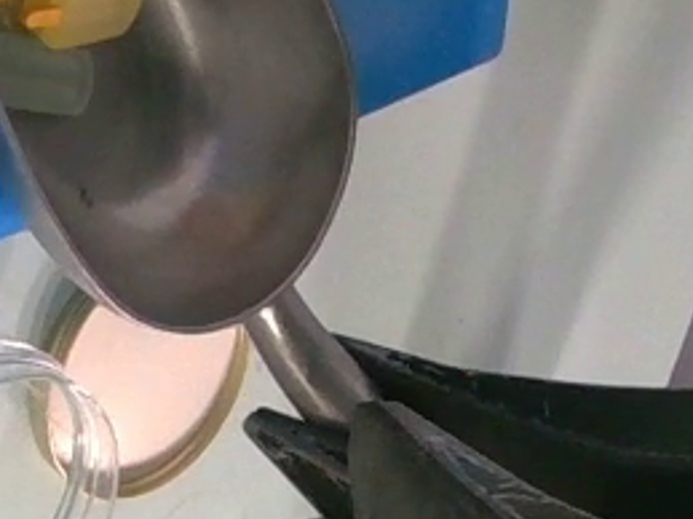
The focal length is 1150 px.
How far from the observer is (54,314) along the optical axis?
33.4 cm

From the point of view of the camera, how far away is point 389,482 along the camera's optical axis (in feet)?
0.45

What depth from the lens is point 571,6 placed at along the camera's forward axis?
0.52 m

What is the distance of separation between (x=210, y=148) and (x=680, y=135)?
1.434ft

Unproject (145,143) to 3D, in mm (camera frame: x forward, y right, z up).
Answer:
(254, -45, 26)

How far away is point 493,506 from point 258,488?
0.35 metres

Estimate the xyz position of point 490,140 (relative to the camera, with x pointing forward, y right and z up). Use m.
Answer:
(0.501, 0.056, 0.049)

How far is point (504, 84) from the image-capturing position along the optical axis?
494mm

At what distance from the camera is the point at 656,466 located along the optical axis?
9.15 inches

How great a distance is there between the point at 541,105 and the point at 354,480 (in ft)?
1.28

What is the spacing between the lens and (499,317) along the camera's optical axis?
556mm

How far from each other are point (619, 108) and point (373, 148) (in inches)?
7.38

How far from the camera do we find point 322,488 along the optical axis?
0.27 meters

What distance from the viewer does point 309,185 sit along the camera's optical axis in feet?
0.83

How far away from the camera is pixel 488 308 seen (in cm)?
54.7

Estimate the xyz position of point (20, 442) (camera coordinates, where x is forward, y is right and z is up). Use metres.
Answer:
(0.339, -0.099, -0.056)
